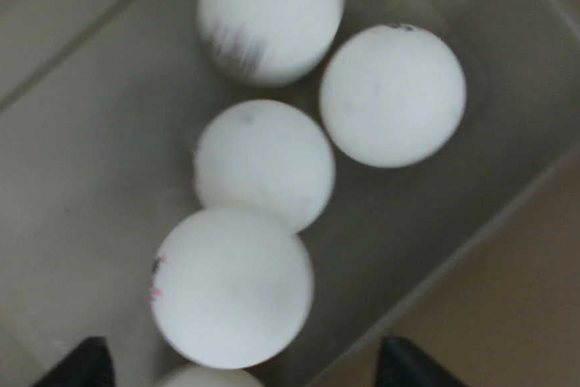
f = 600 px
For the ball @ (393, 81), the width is 1.6 inches.
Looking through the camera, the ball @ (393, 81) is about 6.4 inches away.
